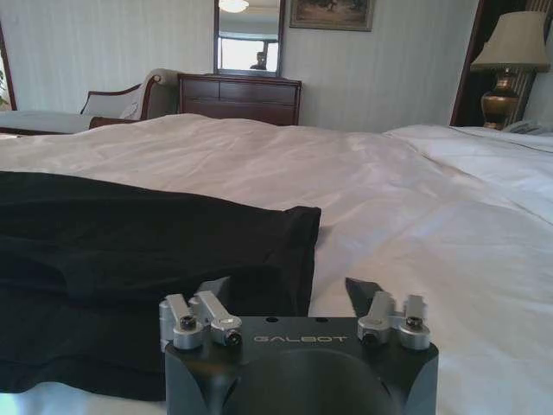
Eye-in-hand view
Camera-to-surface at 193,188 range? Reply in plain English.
The estimated depth of the surface at 193,188 from the camera is 22.7 inches.

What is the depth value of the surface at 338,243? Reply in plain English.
The distance from the camera to the surface at 338,243 is 17.2 inches.

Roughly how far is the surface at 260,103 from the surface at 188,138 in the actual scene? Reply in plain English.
The vector from the surface at 260,103 to the surface at 188,138 has a length of 89.5 inches.

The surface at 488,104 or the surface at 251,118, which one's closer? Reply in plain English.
Between the surface at 251,118 and the surface at 488,104, the one closer to the camera is the surface at 488,104.

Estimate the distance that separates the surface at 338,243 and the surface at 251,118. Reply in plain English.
distance from the surface at 338,243 to the surface at 251,118 is roughly 116.1 inches

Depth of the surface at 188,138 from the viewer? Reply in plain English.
The surface at 188,138 is at a depth of 41.2 inches.

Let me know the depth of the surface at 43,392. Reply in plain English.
The camera sees the surface at 43,392 at a depth of 8.6 inches.

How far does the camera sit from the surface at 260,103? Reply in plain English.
The surface at 260,103 has a depth from the camera of 125.0 inches.

